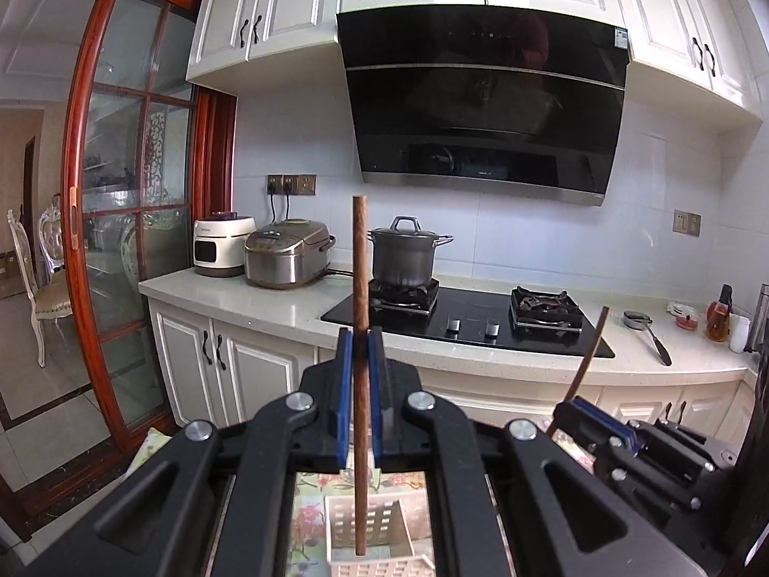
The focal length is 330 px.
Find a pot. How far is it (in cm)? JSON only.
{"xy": [404, 254], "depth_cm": 92.2}
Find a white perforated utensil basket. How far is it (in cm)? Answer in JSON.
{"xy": [387, 534], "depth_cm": 27.5}
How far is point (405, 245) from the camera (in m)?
0.915
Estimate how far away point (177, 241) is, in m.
1.428
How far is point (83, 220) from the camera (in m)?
0.899
